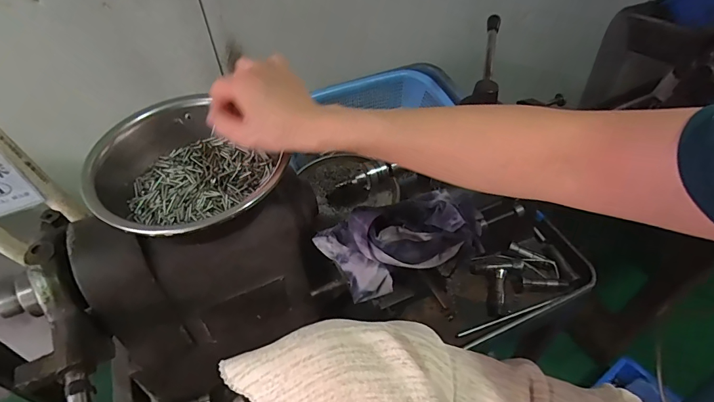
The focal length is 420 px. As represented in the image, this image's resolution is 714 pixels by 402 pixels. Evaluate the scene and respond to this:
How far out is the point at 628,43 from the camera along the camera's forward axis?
3.363 ft

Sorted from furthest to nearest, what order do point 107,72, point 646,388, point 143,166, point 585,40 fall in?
point 585,40
point 646,388
point 107,72
point 143,166

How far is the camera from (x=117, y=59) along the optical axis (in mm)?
733

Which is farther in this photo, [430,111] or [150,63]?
[150,63]

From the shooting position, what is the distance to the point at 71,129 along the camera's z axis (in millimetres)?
771

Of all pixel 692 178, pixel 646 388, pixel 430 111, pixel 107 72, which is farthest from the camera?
pixel 646 388

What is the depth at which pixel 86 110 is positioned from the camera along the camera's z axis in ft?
2.507

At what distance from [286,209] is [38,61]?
0.569 m

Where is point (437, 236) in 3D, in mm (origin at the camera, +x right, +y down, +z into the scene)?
(86, 37, 443)

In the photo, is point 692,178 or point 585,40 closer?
point 692,178

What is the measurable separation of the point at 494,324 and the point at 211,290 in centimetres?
40.5

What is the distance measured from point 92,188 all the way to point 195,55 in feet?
1.649

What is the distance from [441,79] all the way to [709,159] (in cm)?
61.5

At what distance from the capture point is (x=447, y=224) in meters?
0.439

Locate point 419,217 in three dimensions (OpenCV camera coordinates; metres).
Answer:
(0.068, 0.017, 0.450)

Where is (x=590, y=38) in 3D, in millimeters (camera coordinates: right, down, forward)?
(741, -514, 1319)

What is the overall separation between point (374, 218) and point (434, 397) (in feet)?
0.595

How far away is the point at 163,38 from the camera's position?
0.738 meters

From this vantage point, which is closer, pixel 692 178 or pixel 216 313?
pixel 692 178

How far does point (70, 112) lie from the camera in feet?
2.481

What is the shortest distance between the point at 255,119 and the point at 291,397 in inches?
8.75

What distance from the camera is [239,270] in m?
0.451

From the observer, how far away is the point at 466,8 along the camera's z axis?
105.3 cm
